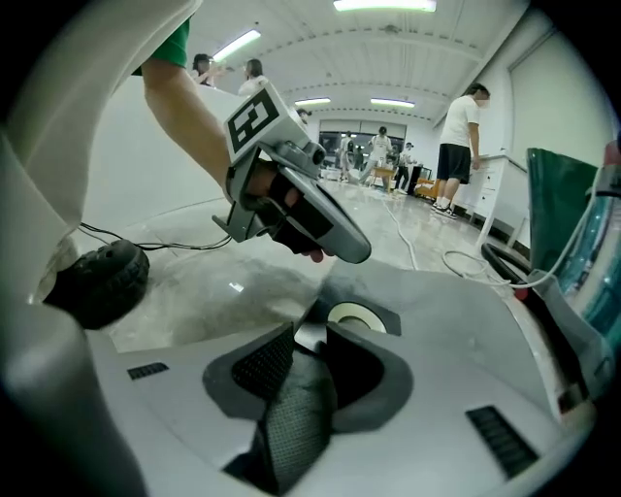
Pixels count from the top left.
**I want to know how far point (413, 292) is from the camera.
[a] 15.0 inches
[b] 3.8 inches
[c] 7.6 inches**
c

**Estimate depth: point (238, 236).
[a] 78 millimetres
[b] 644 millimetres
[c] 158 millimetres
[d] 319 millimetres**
c

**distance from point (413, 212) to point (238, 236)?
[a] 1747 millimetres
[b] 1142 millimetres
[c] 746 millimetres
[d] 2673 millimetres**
b

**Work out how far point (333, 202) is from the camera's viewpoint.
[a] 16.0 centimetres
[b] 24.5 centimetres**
a

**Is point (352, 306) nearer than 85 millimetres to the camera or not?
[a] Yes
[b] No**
b

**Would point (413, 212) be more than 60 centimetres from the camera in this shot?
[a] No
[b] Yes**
b

